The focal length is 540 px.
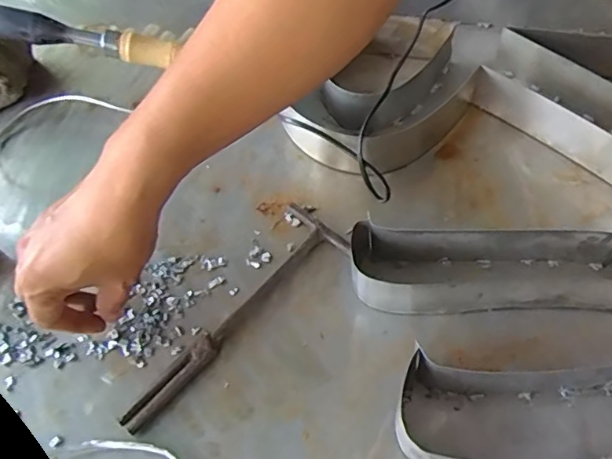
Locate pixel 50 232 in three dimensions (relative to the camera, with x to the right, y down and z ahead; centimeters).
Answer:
(-16.9, 0.2, 38.1)

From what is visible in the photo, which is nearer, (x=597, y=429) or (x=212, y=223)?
(x=597, y=429)

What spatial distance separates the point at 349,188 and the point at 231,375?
206mm

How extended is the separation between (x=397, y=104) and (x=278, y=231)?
0.643 feet

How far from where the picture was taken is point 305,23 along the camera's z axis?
1.082 feet

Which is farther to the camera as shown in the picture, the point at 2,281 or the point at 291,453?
the point at 2,281

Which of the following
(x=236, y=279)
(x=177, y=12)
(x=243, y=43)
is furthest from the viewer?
(x=177, y=12)

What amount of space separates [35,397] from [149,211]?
0.191 m

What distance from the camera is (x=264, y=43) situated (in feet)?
1.102

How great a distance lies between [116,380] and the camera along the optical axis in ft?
1.443

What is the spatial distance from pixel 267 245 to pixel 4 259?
0.243m

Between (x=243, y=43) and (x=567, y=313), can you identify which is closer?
(x=243, y=43)

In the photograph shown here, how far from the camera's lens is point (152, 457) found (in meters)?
0.399

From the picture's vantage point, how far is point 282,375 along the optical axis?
424mm

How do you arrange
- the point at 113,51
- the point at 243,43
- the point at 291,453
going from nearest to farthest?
the point at 243,43, the point at 291,453, the point at 113,51

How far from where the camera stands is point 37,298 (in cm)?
38.4

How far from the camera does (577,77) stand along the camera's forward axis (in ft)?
1.701

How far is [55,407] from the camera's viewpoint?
1.420 ft

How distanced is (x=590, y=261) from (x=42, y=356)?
0.462 meters

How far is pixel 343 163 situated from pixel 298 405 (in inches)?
9.75

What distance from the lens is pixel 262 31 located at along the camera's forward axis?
0.332 m

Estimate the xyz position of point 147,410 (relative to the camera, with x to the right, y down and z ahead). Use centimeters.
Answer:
(-11.6, 13.5, 41.2)

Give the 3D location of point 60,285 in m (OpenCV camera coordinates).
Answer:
(-0.162, 0.038, 0.378)
